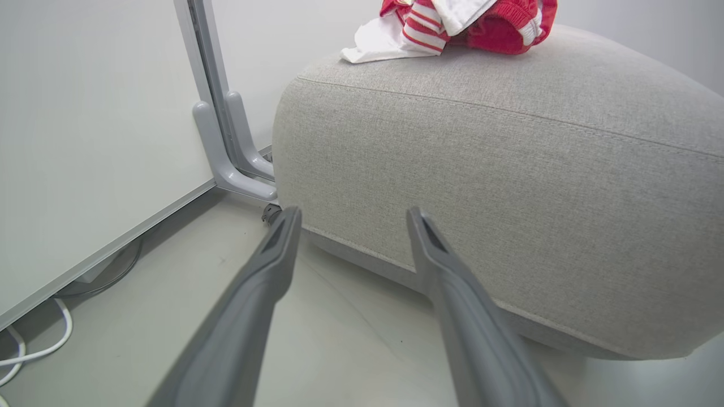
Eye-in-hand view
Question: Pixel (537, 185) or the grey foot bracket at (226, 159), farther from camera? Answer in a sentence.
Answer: As for pixel (537, 185) and the grey foot bracket at (226, 159), the farther away is the grey foot bracket at (226, 159).

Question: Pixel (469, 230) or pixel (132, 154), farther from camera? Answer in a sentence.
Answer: As for pixel (469, 230) and pixel (132, 154), the farther away is pixel (132, 154).

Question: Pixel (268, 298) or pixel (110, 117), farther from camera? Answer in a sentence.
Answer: As for pixel (268, 298) and pixel (110, 117), the farther away is pixel (110, 117).

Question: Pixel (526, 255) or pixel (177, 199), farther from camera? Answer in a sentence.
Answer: As for pixel (526, 255) and pixel (177, 199), the farther away is pixel (177, 199).

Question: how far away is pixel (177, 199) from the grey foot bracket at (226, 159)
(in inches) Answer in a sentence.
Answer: The vector from the grey foot bracket at (226, 159) to pixel (177, 199) has a length of 5.2 inches.

